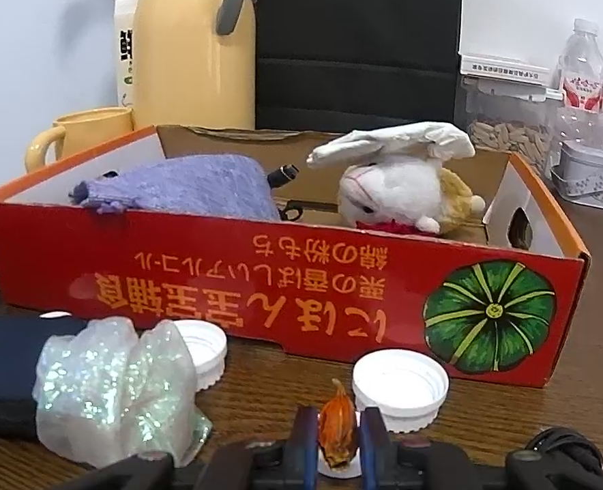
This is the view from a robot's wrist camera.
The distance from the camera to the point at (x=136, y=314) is 10.2 inches.
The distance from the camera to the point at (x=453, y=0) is 20.1 inches.
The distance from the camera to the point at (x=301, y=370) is 9.2 inches.
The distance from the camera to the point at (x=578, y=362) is 9.5 inches.
